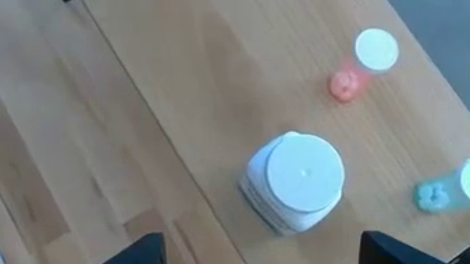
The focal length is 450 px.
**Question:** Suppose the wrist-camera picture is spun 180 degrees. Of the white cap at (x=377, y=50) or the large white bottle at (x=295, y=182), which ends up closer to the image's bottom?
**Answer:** the white cap

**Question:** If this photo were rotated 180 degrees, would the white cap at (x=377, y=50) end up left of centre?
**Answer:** yes

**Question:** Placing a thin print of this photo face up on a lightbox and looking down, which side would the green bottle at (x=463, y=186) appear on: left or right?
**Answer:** right

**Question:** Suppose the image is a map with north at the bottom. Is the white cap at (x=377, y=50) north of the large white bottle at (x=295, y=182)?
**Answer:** no

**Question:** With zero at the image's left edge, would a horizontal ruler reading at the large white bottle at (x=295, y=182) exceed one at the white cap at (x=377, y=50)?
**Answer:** no

